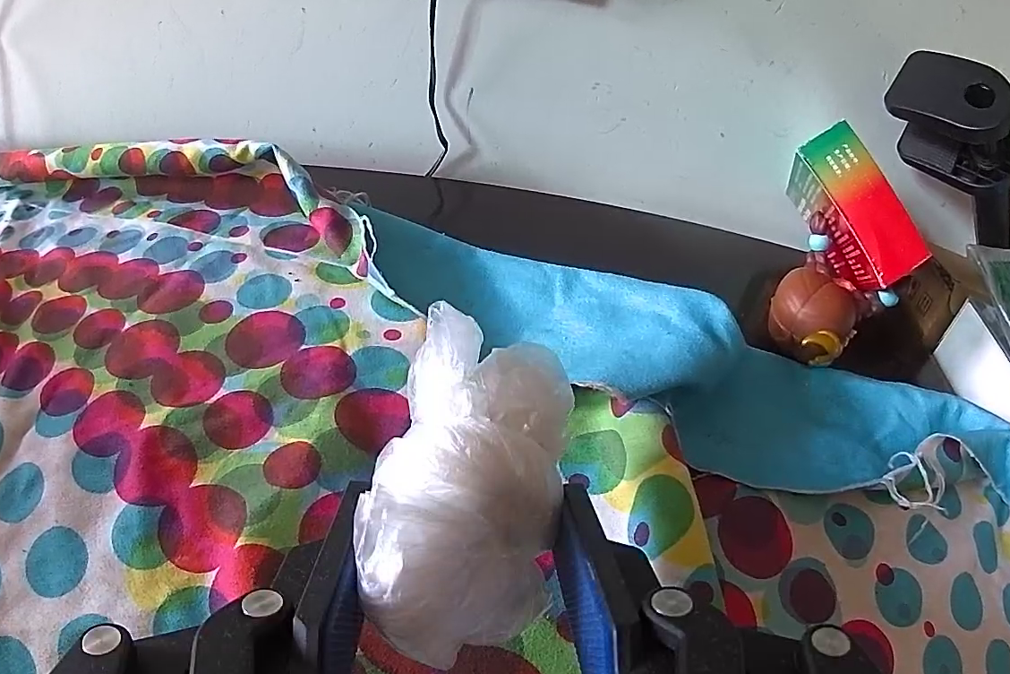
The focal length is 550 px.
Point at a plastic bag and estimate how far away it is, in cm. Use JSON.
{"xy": [454, 523], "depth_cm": 8.9}
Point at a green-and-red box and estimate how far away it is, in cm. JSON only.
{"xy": [842, 192], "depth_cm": 19.0}
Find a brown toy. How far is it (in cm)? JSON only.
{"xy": [812, 313], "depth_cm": 20.1}
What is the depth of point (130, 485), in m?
0.151
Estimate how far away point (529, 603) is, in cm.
9.4
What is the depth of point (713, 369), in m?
0.172
